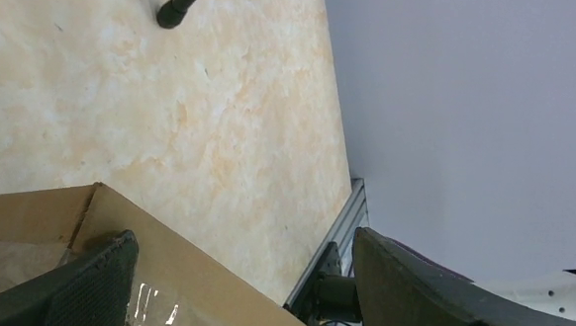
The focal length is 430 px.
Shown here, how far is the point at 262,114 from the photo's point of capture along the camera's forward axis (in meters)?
0.498

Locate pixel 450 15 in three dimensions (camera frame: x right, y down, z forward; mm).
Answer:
(246, -225, 690)

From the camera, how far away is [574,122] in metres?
0.687

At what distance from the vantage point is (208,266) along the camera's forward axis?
0.185 meters

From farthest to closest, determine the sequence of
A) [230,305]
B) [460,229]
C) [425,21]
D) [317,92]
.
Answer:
1. [460,229]
2. [425,21]
3. [317,92]
4. [230,305]

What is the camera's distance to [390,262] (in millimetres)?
115

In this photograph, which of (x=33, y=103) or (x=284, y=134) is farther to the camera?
(x=284, y=134)

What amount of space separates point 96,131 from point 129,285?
17.2 centimetres

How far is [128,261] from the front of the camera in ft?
0.438

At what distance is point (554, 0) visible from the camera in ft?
2.093

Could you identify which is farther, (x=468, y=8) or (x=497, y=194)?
(x=497, y=194)

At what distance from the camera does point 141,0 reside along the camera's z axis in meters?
0.321

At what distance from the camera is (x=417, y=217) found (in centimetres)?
84.3

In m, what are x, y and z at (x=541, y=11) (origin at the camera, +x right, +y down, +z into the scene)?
(0.354, -0.213, 0.648)

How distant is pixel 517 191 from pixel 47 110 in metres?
0.739

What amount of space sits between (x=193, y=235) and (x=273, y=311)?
160mm

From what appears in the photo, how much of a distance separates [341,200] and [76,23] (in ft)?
1.853

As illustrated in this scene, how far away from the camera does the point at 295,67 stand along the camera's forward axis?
58.8 centimetres

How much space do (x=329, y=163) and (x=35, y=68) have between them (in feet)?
1.691

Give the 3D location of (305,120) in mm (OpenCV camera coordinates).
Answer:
(22, -60, 618)

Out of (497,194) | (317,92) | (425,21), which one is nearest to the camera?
(317,92)

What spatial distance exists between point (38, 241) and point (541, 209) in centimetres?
80.1

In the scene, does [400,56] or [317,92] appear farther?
[400,56]
